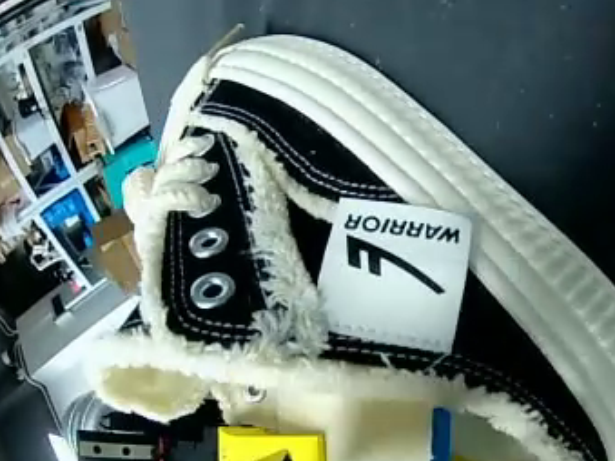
Guess how far point 347,107 is from the lens.
1. 117 mm 2. 235 mm 3. 473 mm 4. 950 mm
Answer: 1.
What's the distance from my viewpoint to point 380,175?
1. 437 mm 2. 104 mm 3. 213 mm
Answer: 2.
Is the distance from the camera to point 109,233 smaller than the distance from the camera to point 244,15?
1. Yes 2. No
Answer: 2.
Is point 483,173 less than 190 mm out from the lens?
1. Yes 2. No
Answer: 1.
